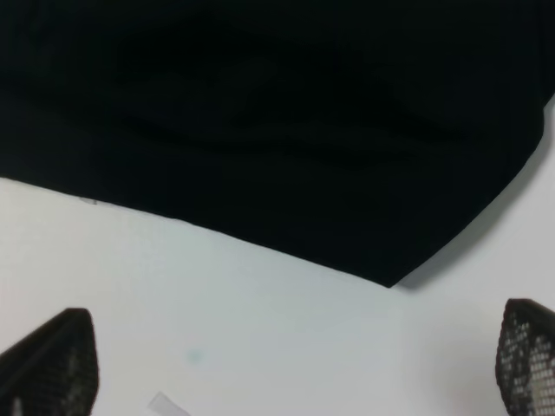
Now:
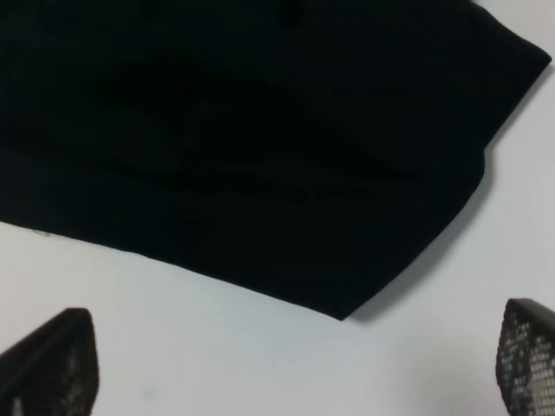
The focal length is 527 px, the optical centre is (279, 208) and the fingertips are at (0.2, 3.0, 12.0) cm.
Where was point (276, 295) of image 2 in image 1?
[321, 263]
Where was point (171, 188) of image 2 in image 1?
[214, 154]
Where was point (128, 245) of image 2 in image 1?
[172, 212]
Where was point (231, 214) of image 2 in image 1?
[275, 180]
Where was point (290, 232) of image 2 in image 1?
[335, 198]
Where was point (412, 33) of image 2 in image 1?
out of view
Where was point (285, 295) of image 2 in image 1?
[330, 262]
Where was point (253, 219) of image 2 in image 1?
[298, 185]
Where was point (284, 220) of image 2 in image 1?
[329, 186]
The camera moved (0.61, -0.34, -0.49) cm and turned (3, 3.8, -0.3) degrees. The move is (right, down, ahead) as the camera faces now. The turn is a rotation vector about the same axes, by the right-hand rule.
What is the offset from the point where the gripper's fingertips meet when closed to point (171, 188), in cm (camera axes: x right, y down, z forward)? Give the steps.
Match in image 1: (214, 154)
Lens distortion: small
Without the rotation = (214, 154) rotated by (-3, -3.8, 0.3) degrees = (179, 181)
Shift in x = 179 - 171 = 8 px, too small to triangulate
Estimated depth ~ 30.7 cm
Right of the camera = (x - centre x) * depth / focal length = (171 - 279) * 30.7 / 527 = -6.3 cm
Down from the camera = (y - centre y) * depth / focal length = (188 - 208) * 30.7 / 527 = -1.2 cm
Offset = (right, down, depth) - fingertips = (-6.3, -1.2, 30.7) - (0.2, 3.0, 12.0) = (-6.5, -4.2, 18.7) cm
Between the fingers? no
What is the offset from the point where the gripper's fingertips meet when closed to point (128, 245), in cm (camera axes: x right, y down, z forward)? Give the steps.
Match in image 1: (172, 212)
Lens distortion: small
Without the rotation = (172, 212) rotated by (-3, -3.8, 0.3) degrees = (135, 239)
Shift in x = 135 - 128 = 7 px, too small to triangulate
Estimated depth ~ 31.1 cm
Right of the camera = (x - centre x) * depth / focal length = (128 - 279) * 31.1 / 527 = -8.9 cm
Down from the camera = (y - centre y) * depth / focal length = (245 - 208) * 31.1 / 527 = 2.2 cm
Offset = (right, down, depth) - fingertips = (-8.9, 2.2, 31.1) - (0.2, 3.0, 12.0) = (-9.1, -0.8, 19.1) cm
Between the fingers? no
